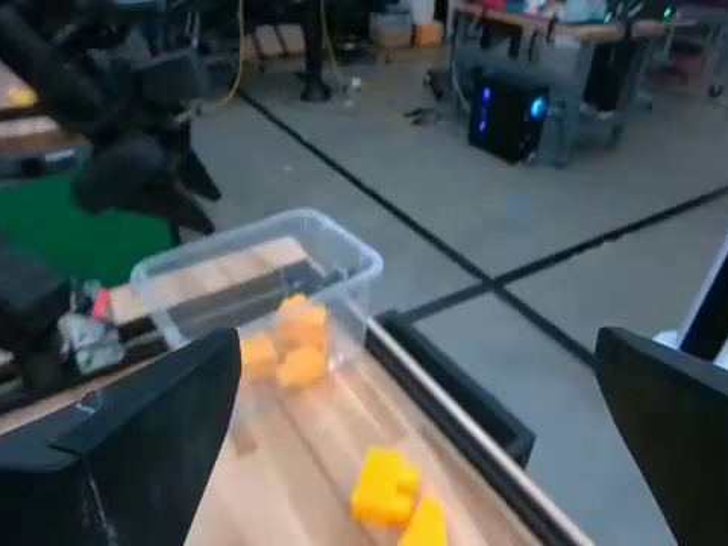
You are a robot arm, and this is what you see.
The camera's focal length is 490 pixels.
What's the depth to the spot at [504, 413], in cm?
About 96.1 cm.
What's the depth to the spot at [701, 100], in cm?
About 451.8 cm.
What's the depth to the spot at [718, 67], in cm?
About 452.4 cm.
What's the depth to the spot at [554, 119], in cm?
About 315.5 cm.
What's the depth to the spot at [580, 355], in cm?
About 183.4 cm.
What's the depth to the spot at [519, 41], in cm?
About 329.0 cm.
